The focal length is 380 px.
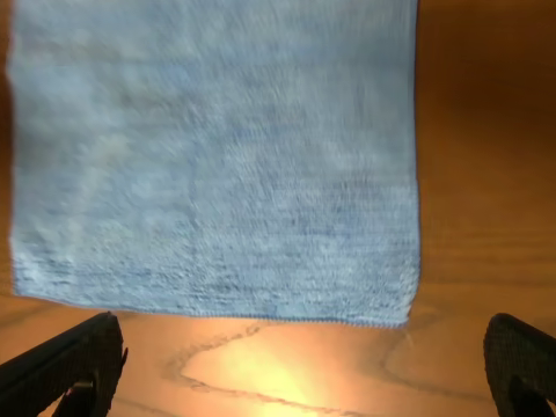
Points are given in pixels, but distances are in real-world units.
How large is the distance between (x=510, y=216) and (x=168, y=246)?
213 millimetres

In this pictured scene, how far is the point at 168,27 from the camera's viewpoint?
25.8 centimetres

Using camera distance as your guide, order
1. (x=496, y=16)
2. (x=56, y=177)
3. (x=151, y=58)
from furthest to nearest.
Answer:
(x=56, y=177) → (x=151, y=58) → (x=496, y=16)

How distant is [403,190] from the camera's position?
21.8cm

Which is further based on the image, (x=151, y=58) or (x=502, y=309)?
(x=151, y=58)

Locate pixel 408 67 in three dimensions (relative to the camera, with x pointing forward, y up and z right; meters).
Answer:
(0.216, 0.083, 0.077)

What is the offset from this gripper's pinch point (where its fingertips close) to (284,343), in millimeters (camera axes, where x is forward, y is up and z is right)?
(146, -52, -1)

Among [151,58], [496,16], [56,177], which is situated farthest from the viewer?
[56,177]

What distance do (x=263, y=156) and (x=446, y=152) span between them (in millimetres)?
111

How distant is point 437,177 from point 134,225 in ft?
0.659

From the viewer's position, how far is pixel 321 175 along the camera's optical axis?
231 millimetres

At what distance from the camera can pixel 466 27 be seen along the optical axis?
0.680ft

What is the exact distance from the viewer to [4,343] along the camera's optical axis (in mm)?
305

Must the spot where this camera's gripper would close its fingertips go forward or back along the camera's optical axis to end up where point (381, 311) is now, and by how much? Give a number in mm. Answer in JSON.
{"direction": "forward", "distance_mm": 124}

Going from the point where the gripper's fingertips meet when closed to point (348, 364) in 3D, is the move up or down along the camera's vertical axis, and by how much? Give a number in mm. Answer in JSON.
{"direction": "down", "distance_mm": 62}

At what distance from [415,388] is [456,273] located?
2.90 inches

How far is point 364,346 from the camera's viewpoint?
0.747 feet

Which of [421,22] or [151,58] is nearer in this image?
[421,22]

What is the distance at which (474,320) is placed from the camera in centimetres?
21.0

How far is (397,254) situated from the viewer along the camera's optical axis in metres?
0.220

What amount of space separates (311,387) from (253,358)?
0.041 m

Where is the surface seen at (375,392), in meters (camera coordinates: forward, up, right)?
(0.226, -0.112, 0.060)

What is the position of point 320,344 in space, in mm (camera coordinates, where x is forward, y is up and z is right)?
(235, -86, 27)

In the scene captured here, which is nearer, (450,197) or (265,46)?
(450,197)

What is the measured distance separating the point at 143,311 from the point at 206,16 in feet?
0.669

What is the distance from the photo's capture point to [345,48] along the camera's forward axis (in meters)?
0.226

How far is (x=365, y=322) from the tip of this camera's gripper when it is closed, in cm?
14.2
